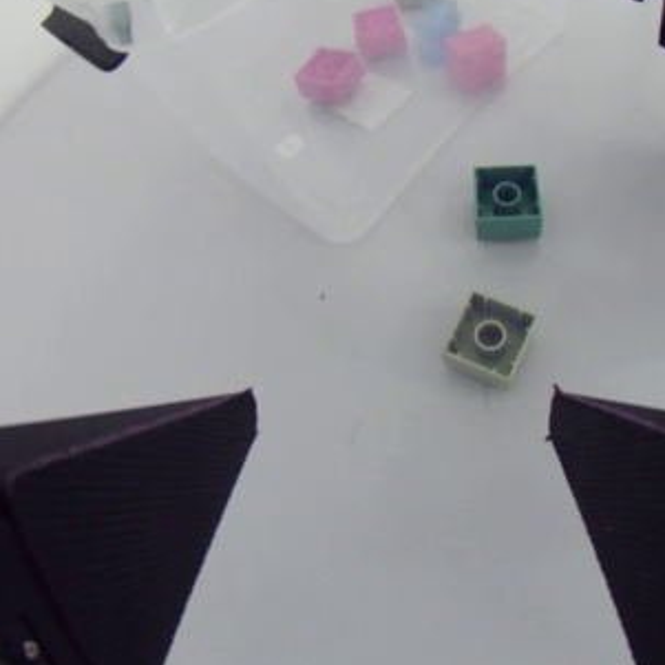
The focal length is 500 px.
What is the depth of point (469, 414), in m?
0.213
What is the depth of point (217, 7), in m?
0.103
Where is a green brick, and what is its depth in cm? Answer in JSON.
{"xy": [507, 186], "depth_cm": 23.7}
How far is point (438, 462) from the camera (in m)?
0.205
